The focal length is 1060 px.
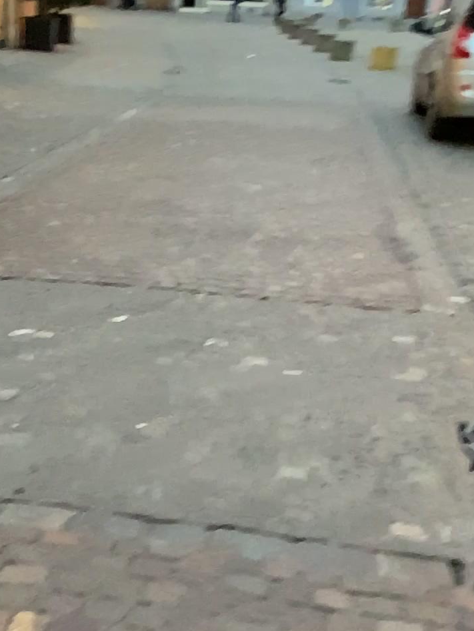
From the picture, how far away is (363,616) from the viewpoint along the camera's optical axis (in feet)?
7.85

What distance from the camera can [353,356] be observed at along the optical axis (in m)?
4.23

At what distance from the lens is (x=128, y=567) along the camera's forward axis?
249 cm

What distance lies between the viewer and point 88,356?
4009 millimetres

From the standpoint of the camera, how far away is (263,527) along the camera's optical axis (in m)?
2.76

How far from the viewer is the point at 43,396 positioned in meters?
3.57

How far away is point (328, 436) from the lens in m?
3.42

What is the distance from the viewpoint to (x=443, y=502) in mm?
3038

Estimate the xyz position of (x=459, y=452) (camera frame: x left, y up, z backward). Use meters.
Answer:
(-0.71, -0.44, -3.42)

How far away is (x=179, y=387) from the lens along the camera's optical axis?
375 centimetres
